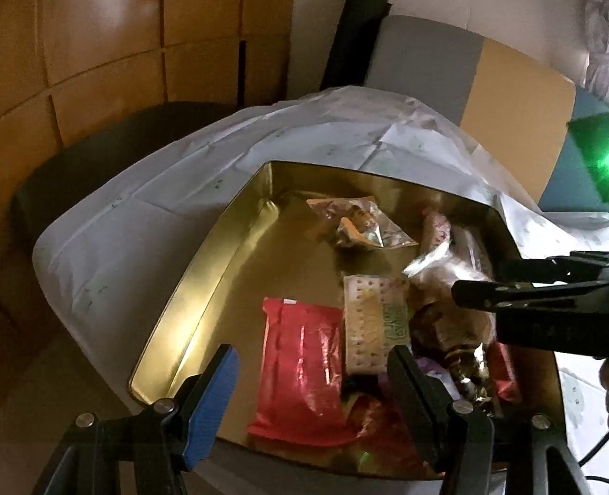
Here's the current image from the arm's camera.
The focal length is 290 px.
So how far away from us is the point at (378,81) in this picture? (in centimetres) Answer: ~91.6 centimetres
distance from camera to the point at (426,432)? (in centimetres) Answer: ~6.4 centimetres
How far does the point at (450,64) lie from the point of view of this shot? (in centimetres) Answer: ~75.9 centimetres
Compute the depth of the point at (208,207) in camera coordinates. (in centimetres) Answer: ~33.0 centimetres
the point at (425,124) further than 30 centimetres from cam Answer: yes
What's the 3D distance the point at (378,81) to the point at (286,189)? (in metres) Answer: ~0.849 metres
